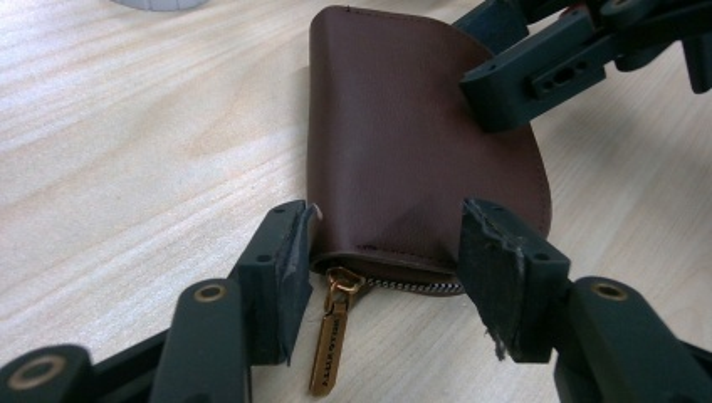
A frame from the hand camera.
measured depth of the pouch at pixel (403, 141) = 120 mm
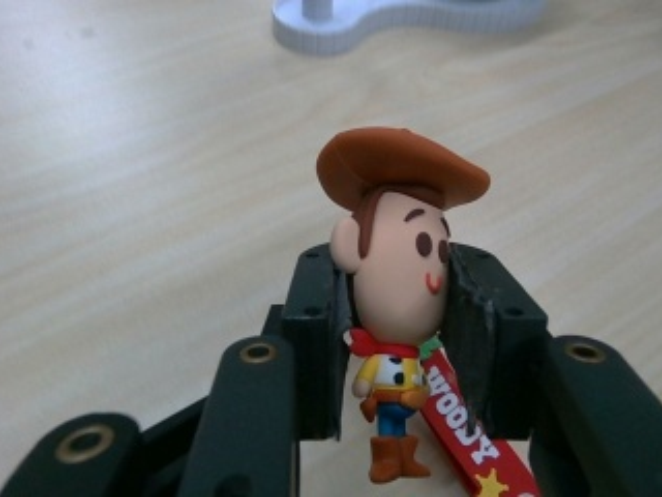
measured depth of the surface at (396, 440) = 86 mm
